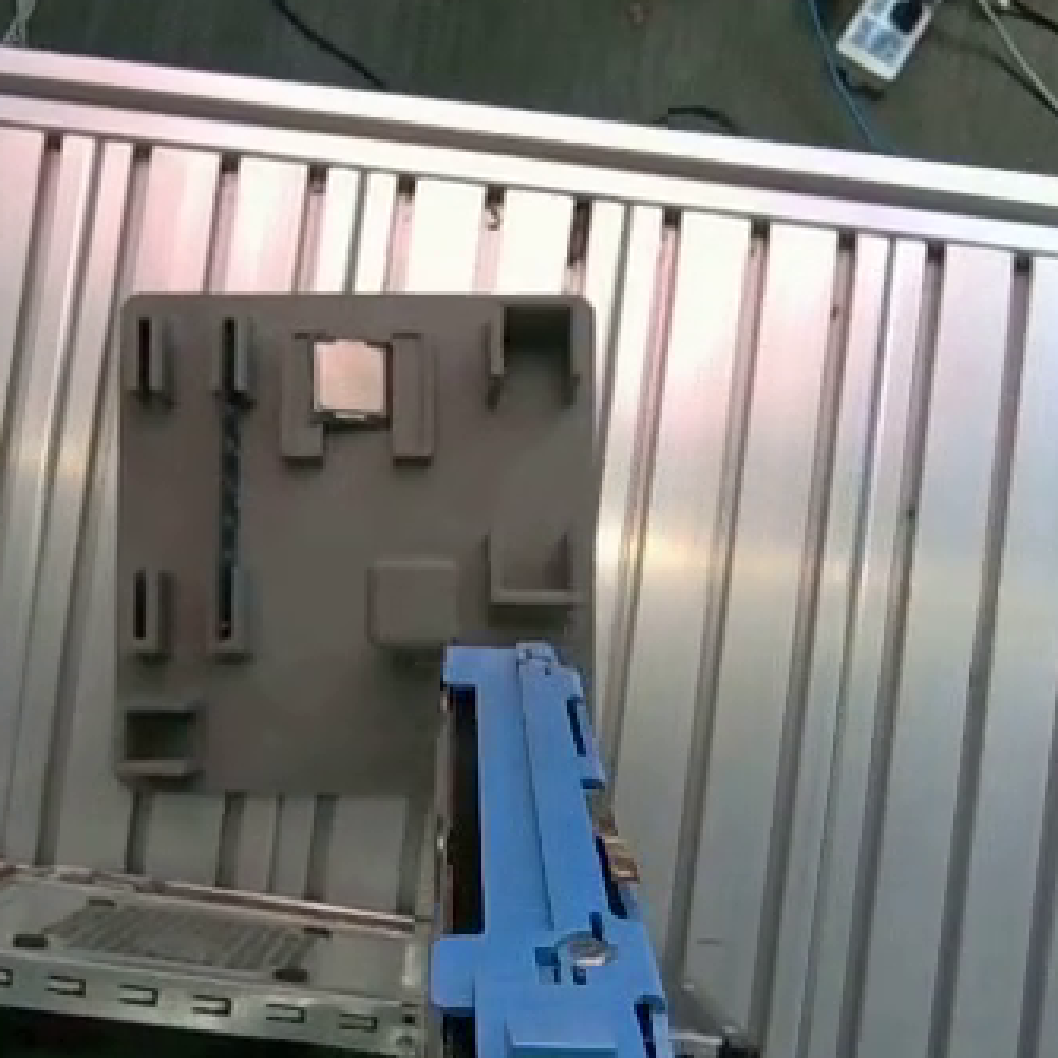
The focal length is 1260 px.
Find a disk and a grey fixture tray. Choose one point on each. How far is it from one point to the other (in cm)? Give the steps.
Disk: at (546, 951), depth ≈ 15.0 cm
Grey fixture tray: at (356, 521), depth ≈ 54.7 cm
Difference across the image ≈ 11.4 cm
Depth difference = 54.7 − 15.0 = 39.7 cm
Straight-line distance = √(difference across the image² + depth difference²) = √(11.4² + 39.7²) = 41.3 cm
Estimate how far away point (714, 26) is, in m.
1.43
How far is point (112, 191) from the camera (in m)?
0.56
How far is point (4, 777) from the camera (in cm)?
55.0
